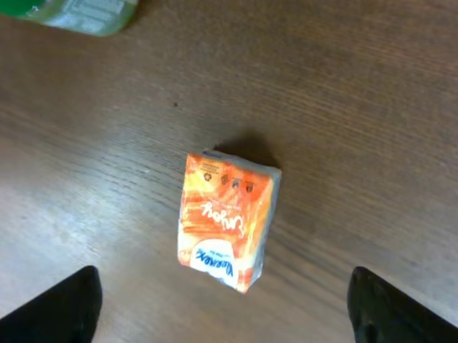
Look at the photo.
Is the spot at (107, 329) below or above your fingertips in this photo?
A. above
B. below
B. below

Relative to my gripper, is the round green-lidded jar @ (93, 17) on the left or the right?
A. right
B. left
B. left

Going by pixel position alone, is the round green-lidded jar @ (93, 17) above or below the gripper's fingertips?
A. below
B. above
B. above

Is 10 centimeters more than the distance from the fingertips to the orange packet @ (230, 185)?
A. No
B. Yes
B. Yes

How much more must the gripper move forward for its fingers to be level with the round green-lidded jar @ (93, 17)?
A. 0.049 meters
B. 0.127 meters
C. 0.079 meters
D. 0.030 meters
B. 0.127 meters

